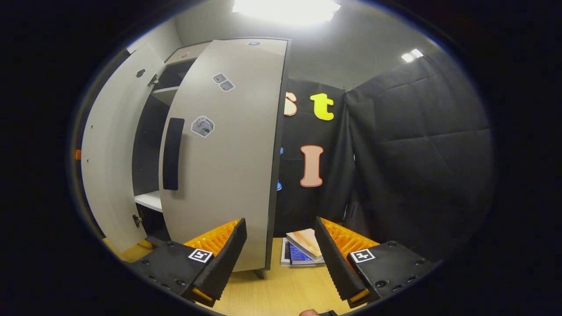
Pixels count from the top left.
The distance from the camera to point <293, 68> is 92.9 cm.
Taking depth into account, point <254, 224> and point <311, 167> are 69.1 cm apart.
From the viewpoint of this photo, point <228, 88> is 28.6 cm away.
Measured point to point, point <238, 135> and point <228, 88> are 14.5 cm apart.
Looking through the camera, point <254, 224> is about 32.4 cm away.
